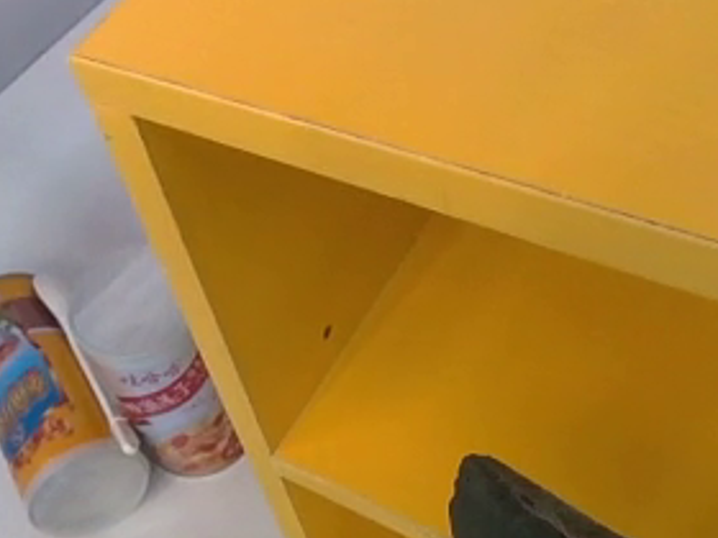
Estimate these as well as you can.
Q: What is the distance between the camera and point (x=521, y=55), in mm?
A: 178 mm.
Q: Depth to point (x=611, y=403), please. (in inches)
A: 12.3 in.
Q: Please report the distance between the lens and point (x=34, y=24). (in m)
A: 0.841 m.
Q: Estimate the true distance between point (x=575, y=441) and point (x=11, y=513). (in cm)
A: 34.7 cm.
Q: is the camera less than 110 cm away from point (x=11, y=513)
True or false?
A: True.
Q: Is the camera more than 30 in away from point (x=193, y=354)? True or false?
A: False.
